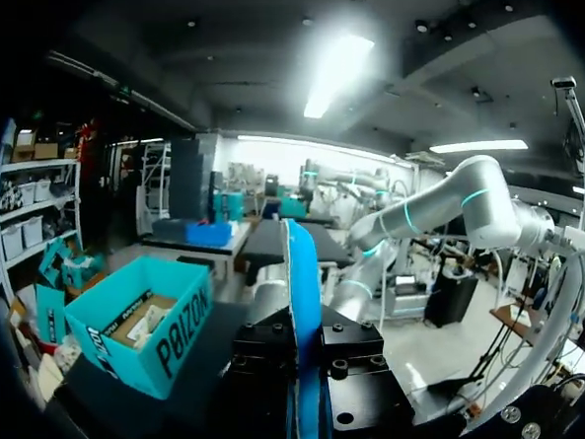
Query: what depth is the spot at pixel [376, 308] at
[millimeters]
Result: about 1807 millimeters
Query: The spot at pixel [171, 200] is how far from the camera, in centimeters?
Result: about 174.5 centimeters
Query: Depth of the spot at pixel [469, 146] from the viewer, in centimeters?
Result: about 277.1 centimeters
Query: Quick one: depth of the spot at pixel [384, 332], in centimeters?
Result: about 155.5 centimeters
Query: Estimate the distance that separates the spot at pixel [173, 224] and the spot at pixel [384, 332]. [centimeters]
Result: about 205.3 centimeters
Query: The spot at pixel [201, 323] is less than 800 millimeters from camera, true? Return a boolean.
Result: true
